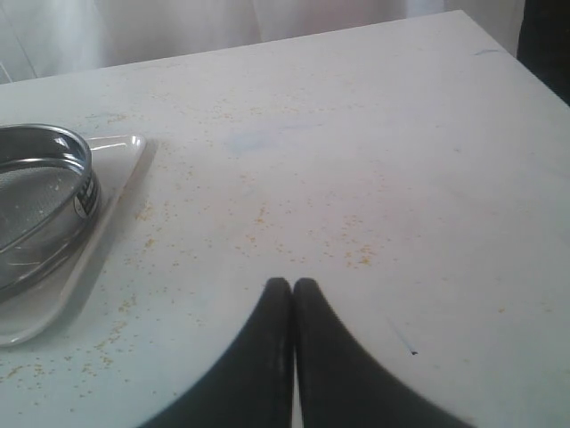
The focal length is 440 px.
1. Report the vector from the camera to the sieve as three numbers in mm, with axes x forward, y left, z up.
(425, 224, 0)
